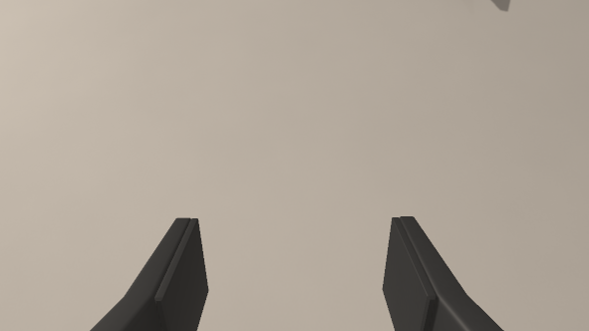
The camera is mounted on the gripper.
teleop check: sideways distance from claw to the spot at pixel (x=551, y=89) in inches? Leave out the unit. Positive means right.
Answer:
+5
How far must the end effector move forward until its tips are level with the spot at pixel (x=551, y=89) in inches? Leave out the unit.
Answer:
3
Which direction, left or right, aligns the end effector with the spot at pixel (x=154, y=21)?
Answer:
left
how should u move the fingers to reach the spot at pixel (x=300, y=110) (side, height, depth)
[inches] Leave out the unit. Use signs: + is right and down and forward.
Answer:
+0, +0, +3
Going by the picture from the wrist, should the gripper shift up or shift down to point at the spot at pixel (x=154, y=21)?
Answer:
up
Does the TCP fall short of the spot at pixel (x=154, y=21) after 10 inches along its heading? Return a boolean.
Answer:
false
